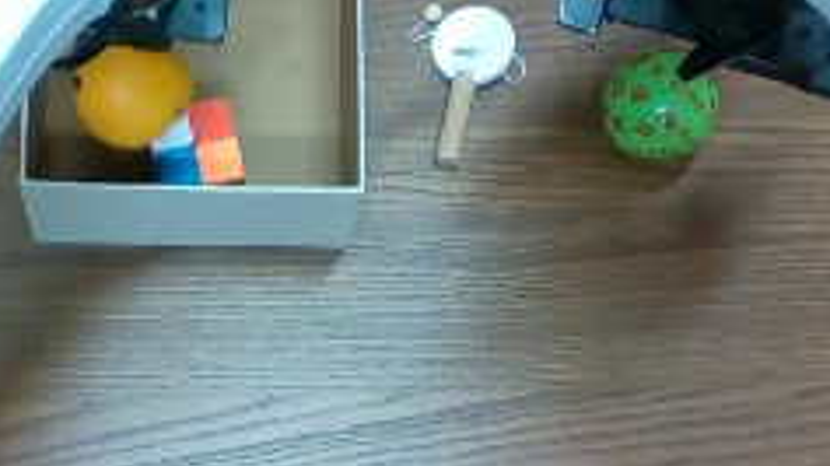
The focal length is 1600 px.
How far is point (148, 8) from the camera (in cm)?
73.6
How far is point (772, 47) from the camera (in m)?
0.744
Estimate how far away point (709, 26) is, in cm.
73.7
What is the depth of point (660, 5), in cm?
75.2
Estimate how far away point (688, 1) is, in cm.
73.3
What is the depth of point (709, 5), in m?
0.717
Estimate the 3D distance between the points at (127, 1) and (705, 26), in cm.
26.7
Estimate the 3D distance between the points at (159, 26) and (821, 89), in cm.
31.6
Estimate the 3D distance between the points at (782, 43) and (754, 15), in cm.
4.3
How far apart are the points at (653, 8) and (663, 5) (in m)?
0.005
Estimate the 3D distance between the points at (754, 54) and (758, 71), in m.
0.019
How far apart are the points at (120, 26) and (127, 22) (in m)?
0.007
